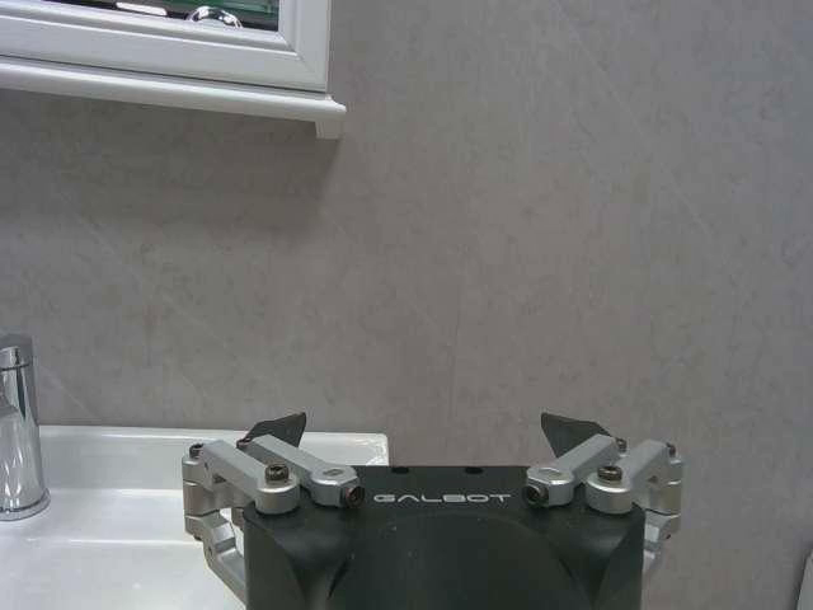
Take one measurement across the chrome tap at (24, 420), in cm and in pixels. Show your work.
True size ≈ 19.5 cm
Endpoints: (24, 336), (24, 517)
Apparent size = 517 − 336 = 181 px
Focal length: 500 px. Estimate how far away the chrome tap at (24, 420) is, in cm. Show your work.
Distance from the camera = focal length × true size ÷ apparent size = 500 × 19.5 ÷ 181 = 53.9 cm
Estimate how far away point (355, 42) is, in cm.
57.1
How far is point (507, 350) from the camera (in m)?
0.66
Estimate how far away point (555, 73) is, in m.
0.60
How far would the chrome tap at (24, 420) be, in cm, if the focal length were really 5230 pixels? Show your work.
Distance from the camera = focal length × true size ÷ apparent size = 5230 × 19.5 ÷ 181 = 563.5 cm
